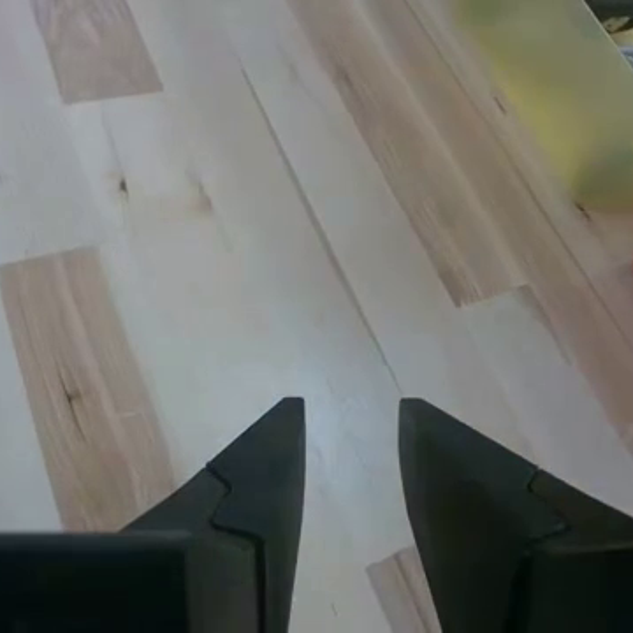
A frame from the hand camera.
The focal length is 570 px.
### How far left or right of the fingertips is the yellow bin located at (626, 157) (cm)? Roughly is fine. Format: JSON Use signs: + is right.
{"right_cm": 14}

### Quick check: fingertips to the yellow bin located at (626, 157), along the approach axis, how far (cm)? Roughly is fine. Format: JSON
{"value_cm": 18}

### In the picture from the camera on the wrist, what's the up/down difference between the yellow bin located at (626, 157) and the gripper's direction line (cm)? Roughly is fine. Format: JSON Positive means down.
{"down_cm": -3}

